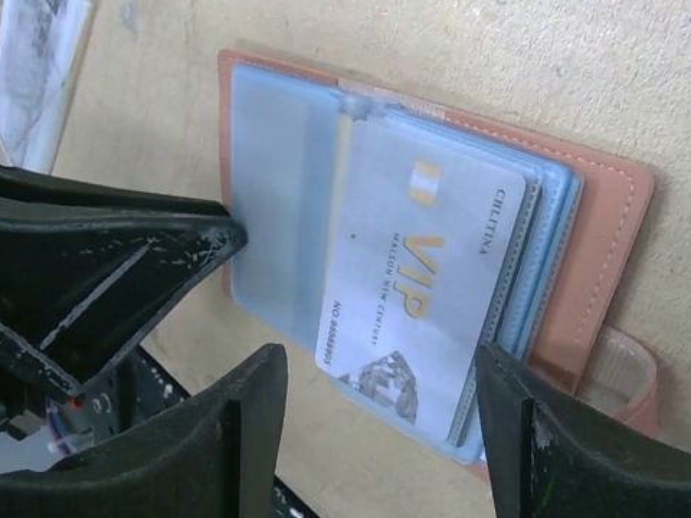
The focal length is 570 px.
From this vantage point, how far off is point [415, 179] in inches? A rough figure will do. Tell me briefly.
6 inches from the camera.
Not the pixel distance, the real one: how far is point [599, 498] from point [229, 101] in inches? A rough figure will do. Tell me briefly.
Approximately 8 inches.
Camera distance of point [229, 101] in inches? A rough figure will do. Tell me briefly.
It's about 9 inches away.
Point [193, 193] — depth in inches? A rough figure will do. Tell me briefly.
10 inches, roughly.
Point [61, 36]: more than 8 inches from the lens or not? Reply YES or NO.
YES
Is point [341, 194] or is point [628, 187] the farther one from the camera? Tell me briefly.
It's point [341, 194].
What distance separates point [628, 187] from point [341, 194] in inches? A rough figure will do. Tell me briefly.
They're about 3 inches apart.
